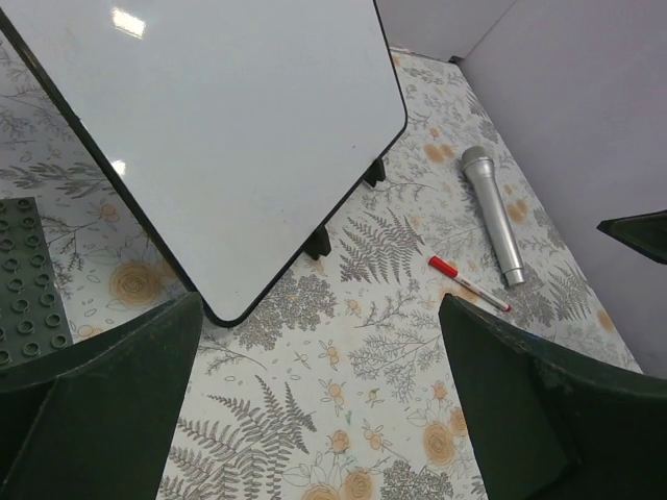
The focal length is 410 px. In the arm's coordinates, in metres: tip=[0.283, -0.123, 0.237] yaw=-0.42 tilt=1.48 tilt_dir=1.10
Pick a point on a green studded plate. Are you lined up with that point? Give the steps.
Green studded plate: pixel (26, 281)
Spot straight below the gripper: (180, 415)
Offset right in the image ≈ -0.127 m
Offset up in the image ≈ 0.076 m
Image right, in the arm's axes = (cos(yaw), sin(yaw)) = (cos(-0.42), sin(-0.42)) = (0.913, -0.408)
Image up, in the arm's axes = (-sin(yaw), cos(yaw)) = (0.408, 0.913)
Move = offset right * image right + offset up * image up = -0.127 * (0.913, -0.408) + 0.076 * (0.408, 0.913) = (-0.085, 0.121) m
Target = tip + move = (0.283, -0.123) + (-0.085, 0.121) = (0.198, -0.002) m
Distance to move = sqrt((-0.085)^2 + 0.121^2) = 0.148 m
Lined up (within 0.02 m)? 0.148 >= 0.02, so no
